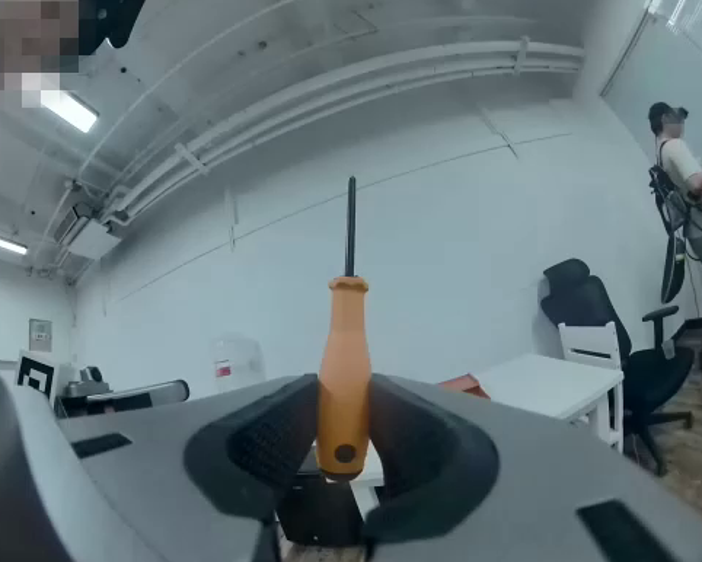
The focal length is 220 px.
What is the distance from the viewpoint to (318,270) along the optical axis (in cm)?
156.1

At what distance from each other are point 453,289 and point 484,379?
1.947ft

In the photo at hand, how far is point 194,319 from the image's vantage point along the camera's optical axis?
173.8 centimetres

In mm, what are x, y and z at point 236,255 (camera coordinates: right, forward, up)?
(-983, 1754, 212)

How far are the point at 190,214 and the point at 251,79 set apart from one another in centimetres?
152.6

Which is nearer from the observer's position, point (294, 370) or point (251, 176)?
point (294, 370)

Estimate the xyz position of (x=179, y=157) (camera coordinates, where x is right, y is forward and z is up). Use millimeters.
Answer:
(-1437, 1399, 1013)

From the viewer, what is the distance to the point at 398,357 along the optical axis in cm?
132.9

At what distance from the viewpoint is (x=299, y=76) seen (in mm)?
1597

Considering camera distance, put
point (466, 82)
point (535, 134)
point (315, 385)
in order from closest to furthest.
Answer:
point (315, 385)
point (535, 134)
point (466, 82)

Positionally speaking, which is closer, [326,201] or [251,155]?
[326,201]

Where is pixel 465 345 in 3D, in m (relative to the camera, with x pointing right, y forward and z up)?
(0.701, 1.250, -0.405)

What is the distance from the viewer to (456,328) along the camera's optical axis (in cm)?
128.3

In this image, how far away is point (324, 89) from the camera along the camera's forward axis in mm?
1314

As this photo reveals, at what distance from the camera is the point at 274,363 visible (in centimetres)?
150.1

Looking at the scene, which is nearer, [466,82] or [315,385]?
[315,385]

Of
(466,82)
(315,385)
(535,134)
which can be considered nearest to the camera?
(315,385)

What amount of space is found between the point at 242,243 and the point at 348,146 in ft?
4.14

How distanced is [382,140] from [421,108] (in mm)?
557

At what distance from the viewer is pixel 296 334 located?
59.30 inches

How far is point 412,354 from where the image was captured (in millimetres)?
1312

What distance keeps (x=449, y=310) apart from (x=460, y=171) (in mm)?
1058

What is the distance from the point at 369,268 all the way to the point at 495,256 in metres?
0.86
